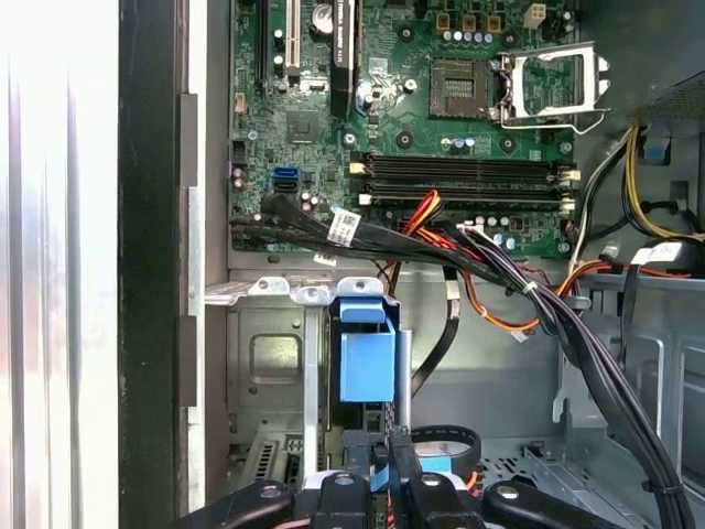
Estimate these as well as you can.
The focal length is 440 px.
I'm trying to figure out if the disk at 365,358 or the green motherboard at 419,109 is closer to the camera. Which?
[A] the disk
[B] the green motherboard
A
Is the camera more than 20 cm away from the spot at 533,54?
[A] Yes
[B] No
A
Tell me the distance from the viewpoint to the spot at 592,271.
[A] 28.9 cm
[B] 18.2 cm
A
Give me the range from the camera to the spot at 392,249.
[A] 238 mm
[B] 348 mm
A
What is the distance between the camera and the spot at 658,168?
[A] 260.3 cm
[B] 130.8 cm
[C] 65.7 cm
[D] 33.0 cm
D
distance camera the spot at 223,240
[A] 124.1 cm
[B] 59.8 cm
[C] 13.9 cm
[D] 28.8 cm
D
